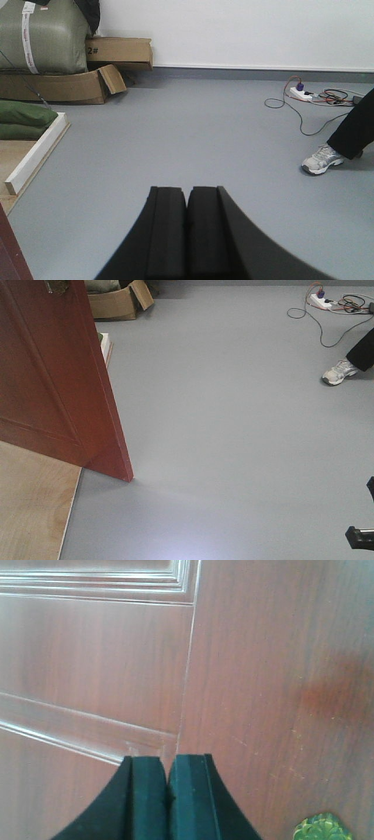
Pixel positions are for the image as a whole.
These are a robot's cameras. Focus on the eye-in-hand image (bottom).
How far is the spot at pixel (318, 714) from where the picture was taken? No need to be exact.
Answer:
24 cm
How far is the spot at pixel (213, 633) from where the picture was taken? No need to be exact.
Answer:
26 cm
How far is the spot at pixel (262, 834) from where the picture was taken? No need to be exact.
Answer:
26 cm
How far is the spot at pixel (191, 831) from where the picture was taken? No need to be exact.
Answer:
8 cm
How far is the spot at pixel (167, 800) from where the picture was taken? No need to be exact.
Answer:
9 cm
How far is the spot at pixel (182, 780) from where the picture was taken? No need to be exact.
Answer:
9 cm
